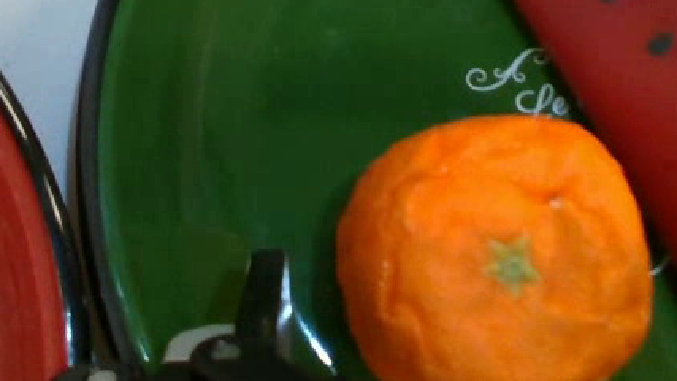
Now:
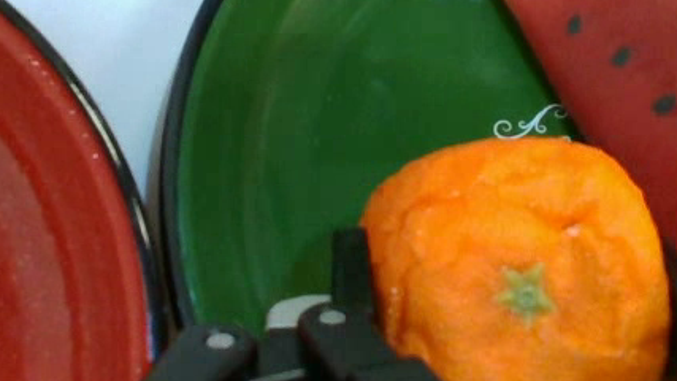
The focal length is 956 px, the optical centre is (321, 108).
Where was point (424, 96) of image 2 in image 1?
[385, 43]
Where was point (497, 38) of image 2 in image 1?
out of view
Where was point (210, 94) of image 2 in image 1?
[133, 48]
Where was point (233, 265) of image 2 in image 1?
[169, 248]
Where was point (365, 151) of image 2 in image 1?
[320, 109]
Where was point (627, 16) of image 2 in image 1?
out of view
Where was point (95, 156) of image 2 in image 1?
out of view
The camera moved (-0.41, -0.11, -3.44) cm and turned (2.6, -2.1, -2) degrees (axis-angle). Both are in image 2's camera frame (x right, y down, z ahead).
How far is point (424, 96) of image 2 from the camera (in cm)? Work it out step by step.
Same point in image 1: (385, 43)
Lens distortion: small
Corrected for the turn = (385, 43) rotated by (-2.6, 2.1, 2) degrees = (422, 89)
Disparity in y = 89 − 96 = -7 px, too small to triangulate
Estimated depth ≈ 26.6 cm
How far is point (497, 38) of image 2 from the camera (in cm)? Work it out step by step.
Same point in image 1: out of view, so can't triangulate
Estimated depth ≈ 27.2 cm
